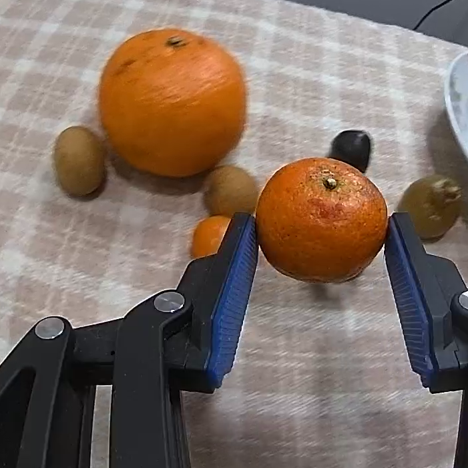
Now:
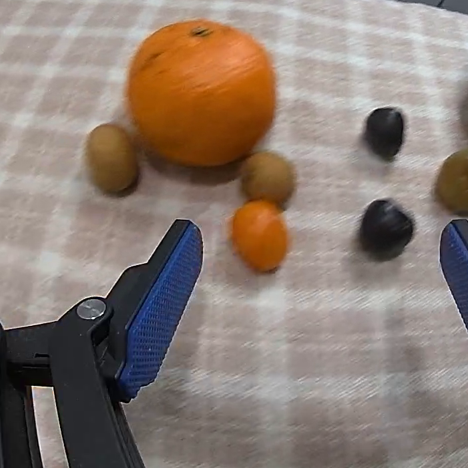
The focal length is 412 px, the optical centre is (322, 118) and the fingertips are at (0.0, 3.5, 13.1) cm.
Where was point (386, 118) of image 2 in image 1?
[353, 140]
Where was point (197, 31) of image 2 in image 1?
[173, 41]
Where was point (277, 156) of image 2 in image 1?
[243, 171]
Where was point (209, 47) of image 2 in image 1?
[183, 58]
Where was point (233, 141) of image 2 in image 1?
[200, 153]
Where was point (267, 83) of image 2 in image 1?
[238, 97]
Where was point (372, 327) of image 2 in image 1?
[327, 347]
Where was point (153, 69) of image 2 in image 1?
[127, 76]
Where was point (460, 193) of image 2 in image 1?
[423, 219]
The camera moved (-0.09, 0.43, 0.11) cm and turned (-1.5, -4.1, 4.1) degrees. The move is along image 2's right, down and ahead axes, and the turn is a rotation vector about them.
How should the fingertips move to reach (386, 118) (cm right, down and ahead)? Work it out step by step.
Match in image 1: (353, 140)
Lens distortion: small
Without the rotation = (353, 140) rotated by (1.5, 4.1, -4.1) degrees = (384, 126)
Parallax in y = 126 - 118 = 8 px, too small to triangulate
Estimated depth ≈ 21.2 cm
Right of the camera = (x - centre x) · depth / focal length = (386 - 322) · 21.2 / 412 = 3.3 cm
Down from the camera = (y - centre y) · depth / focal length = (118 - 118) · 21.2 / 412 = 0.0 cm
Offset = (right, down, depth) - fingertips = (3.3, 0.0, 21.2) - (0.0, 3.5, 13.1) = (3.3, -3.5, 8.1) cm
Would closing now pinch that exact spot? no
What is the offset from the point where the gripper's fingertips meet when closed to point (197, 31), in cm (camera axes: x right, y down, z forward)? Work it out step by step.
Match in image 1: (173, 41)
Lens distortion: large, but it mostly cancels out here
Without the rotation = (173, 41) rotated by (1.5, 4.1, -4.1) degrees = (200, 41)
Parallax in y = 41 - 31 = 10 px
Pixels from centre = 41 - 118 = -77 px
Depth = (focal length · move down - pixels from centre · move ahead) / parallax = (412 · 0.43 - (-77) · 0.11) / 10 = (177.16 - (-8.47)) / 10 = 185.63 / 10 = 18.6 cm
Right of the camera ≈ -5.9 cm
Down from the camera ≈ -4.1 cm
Offset = (right, down, depth) - fingertips = (-5.9, -4.1, 18.6) - (0.0, 3.5, 13.1) = (-5.9, -7.6, 5.5) cm
Would closing now pinch that exact spot? no
